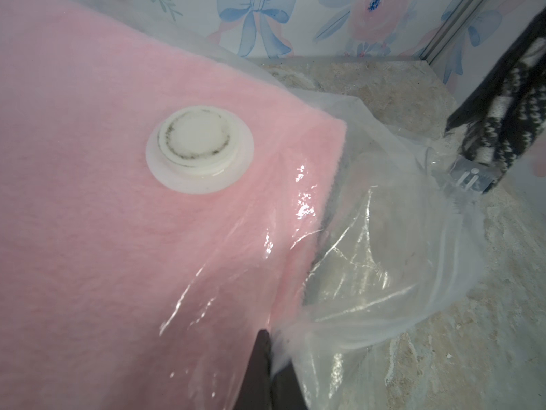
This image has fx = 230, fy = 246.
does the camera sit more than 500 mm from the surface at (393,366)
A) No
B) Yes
A

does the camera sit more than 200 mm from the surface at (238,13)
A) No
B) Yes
B

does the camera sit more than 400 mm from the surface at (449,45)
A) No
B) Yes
B

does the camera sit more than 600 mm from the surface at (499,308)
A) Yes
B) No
B

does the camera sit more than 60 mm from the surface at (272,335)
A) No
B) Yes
B

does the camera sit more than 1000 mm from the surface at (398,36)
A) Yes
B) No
B

